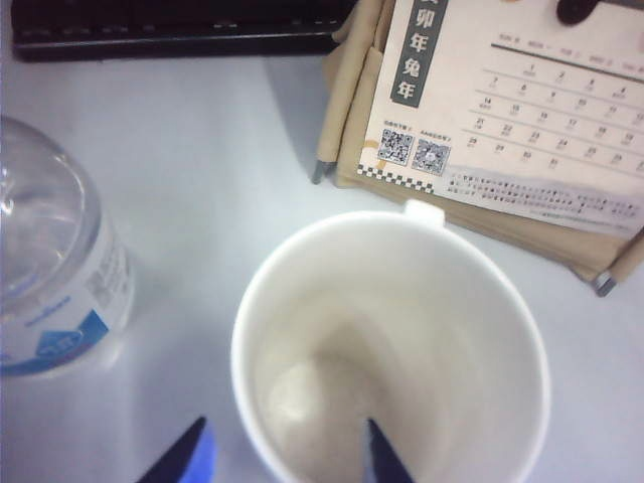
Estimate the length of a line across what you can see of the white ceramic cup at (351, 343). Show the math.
True size ≈ 8.2 cm
Edge pixels: (231, 343), (541, 343)
Size in the image = 541 - 231 = 310 px
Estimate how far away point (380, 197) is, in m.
0.29
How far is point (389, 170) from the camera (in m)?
0.28
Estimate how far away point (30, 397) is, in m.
0.21
